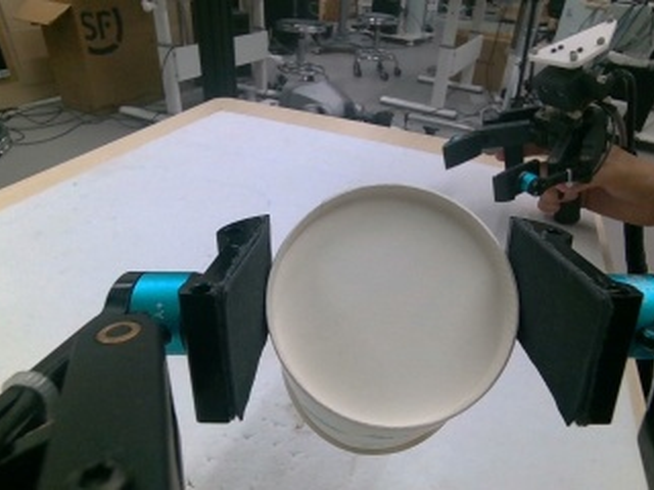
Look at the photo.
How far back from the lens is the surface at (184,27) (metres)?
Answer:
About 2.14 m
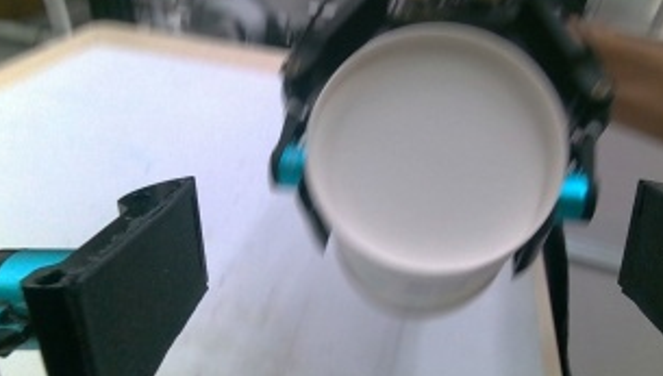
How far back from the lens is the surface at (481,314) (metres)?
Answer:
About 0.29 m
